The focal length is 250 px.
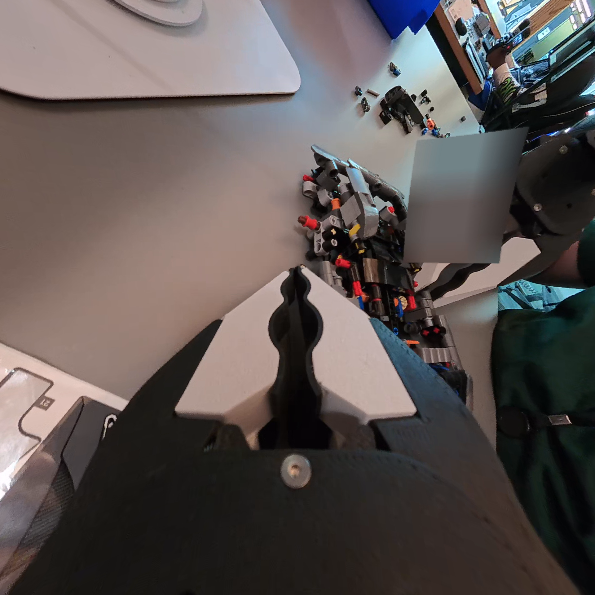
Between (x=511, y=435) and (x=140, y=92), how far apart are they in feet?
1.48

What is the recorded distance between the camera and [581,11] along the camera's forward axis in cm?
334.6

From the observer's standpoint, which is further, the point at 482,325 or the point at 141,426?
the point at 482,325

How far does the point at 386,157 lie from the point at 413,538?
1.110 ft

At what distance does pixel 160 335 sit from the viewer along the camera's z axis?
0.380 ft

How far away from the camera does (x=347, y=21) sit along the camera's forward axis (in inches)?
12.85

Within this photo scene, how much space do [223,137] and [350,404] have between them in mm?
178

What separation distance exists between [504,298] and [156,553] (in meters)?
2.71

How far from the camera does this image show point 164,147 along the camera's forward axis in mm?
140

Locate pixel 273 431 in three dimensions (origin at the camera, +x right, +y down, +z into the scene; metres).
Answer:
(-0.013, 0.072, 0.134)

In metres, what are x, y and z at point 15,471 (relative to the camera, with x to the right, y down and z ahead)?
(-0.092, 0.057, 0.081)

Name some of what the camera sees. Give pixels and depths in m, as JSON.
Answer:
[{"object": "blue bin", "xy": [402, 13], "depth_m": 0.382}, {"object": "lego car model", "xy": [360, 238], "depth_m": 0.159}]

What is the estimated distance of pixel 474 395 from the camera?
10.96 inches

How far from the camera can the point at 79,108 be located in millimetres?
119

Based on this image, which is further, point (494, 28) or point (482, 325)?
point (494, 28)

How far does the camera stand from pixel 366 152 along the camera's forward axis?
0.888 feet

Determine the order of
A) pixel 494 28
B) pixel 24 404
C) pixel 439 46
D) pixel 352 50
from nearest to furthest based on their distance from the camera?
pixel 24 404, pixel 352 50, pixel 439 46, pixel 494 28

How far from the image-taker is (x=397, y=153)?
1.042 ft
